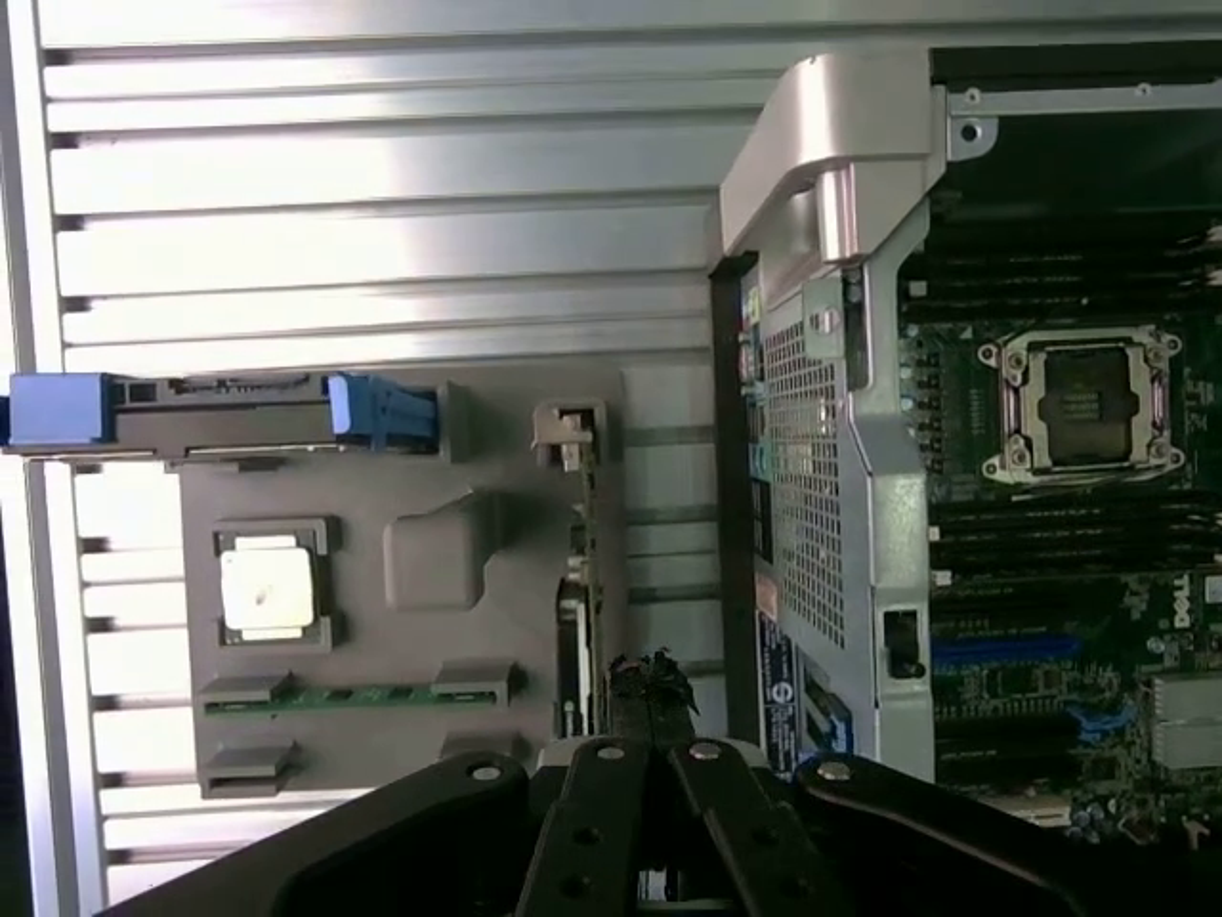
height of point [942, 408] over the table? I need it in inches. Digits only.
0.6
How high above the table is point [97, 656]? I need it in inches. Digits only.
0.0
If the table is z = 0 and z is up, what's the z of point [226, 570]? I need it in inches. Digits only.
0.9
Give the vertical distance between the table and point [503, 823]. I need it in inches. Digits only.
11.0
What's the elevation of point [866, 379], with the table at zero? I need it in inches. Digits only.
5.9
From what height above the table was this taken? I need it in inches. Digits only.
14.8
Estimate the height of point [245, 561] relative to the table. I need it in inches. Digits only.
0.9
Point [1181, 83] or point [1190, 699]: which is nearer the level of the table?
point [1190, 699]
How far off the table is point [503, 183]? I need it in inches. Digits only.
0.0
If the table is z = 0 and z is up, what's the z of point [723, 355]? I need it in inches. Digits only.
0.6
